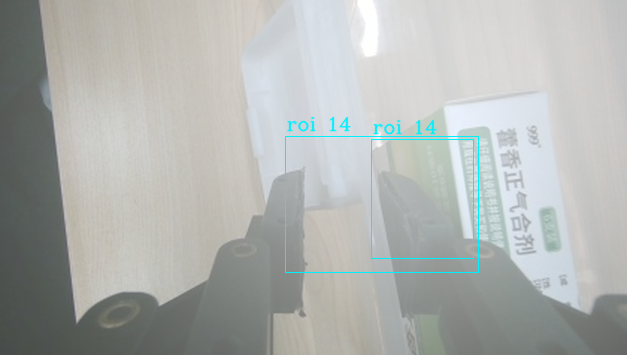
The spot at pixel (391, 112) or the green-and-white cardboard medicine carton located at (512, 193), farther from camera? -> The spot at pixel (391, 112).
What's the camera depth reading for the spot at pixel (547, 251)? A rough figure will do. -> ~9 cm.
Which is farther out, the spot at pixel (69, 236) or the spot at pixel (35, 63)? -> The spot at pixel (35, 63).
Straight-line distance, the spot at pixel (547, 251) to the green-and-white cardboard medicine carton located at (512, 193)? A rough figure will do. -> ~2 cm.
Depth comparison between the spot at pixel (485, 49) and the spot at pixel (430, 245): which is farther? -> The spot at pixel (485, 49).
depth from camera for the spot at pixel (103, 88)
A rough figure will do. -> ~18 cm.
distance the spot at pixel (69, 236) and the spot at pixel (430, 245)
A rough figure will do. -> ~19 cm.
